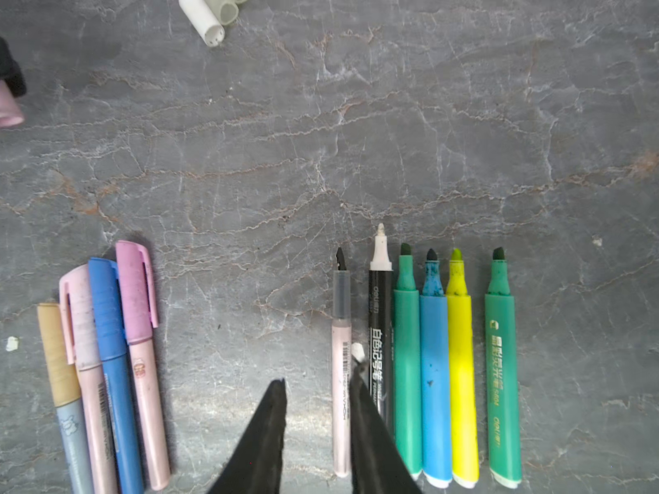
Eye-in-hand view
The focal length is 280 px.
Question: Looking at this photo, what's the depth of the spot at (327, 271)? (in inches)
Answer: About 7.0 in

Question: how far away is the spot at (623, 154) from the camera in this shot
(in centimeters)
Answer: About 18.7 cm

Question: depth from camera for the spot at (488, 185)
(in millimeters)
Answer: About 184 mm

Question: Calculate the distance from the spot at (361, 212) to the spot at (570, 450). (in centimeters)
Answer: About 18.0 cm

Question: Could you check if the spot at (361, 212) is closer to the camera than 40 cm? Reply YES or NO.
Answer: YES

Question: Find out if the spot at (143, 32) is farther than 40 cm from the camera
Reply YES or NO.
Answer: NO

